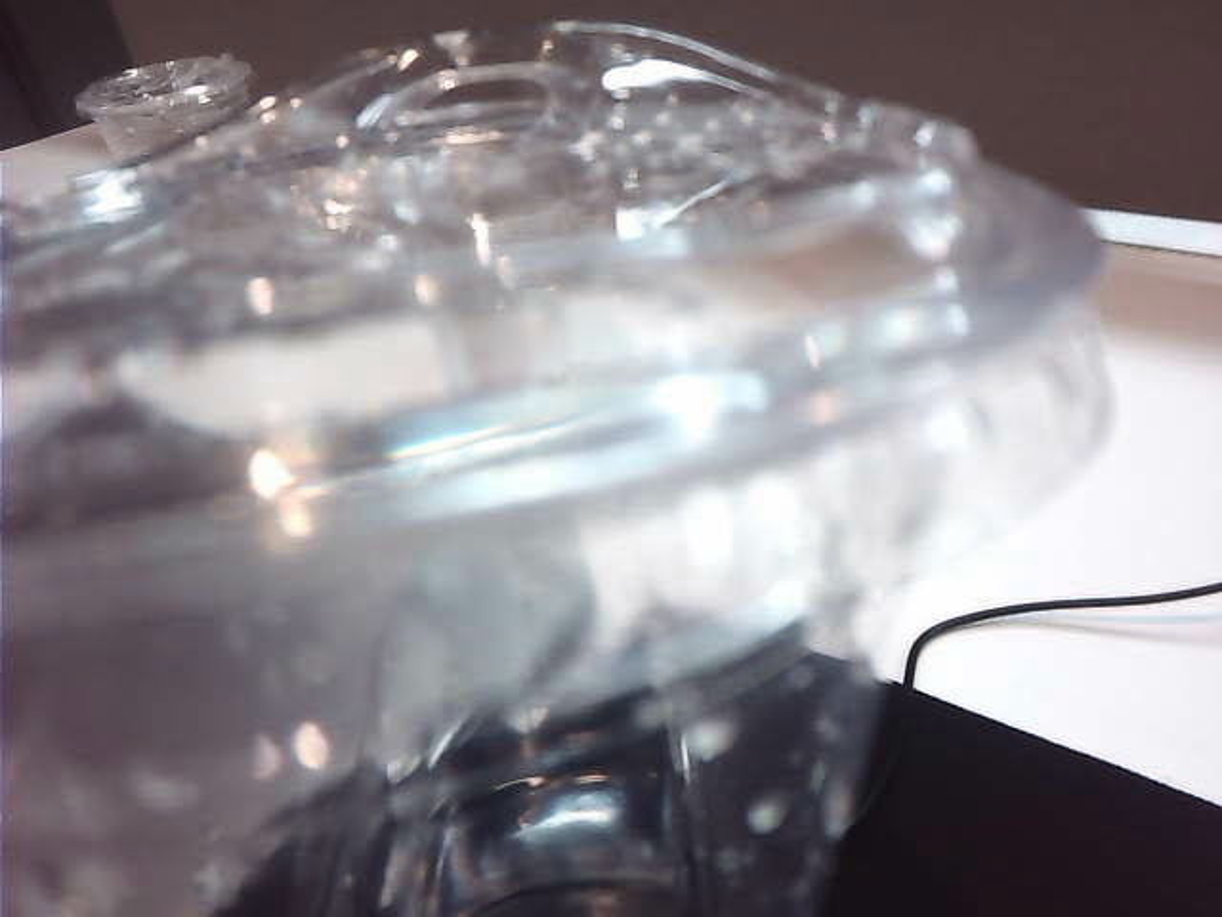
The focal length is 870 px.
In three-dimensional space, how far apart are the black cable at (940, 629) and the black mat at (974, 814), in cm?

6.4 centimeters

